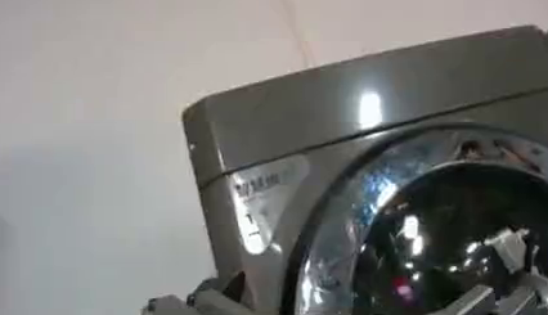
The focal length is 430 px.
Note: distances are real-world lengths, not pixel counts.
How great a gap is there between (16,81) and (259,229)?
137.2 cm

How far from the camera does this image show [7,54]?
163.7cm

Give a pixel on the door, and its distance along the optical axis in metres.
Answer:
(449, 210), 0.628 metres

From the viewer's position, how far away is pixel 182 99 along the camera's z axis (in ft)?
5.216

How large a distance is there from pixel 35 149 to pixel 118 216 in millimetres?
369

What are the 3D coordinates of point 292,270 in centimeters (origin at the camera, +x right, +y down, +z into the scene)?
(2.6, 15.4, 57.2)

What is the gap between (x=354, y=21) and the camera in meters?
1.777

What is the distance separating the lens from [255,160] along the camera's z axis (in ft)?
2.091

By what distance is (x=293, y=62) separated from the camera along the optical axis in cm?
168.5

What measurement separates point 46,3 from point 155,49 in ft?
1.489

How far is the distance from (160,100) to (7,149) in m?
0.505

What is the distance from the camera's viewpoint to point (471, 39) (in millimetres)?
723

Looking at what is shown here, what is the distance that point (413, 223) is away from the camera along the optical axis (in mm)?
621

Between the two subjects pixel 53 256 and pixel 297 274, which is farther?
pixel 53 256

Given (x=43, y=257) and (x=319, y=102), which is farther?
(x=43, y=257)

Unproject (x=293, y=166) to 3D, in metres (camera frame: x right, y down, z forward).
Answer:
(0.031, 0.014, 0.630)

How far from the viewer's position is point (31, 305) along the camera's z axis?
128.6 cm

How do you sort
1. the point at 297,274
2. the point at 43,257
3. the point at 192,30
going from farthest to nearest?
the point at 192,30 > the point at 43,257 > the point at 297,274
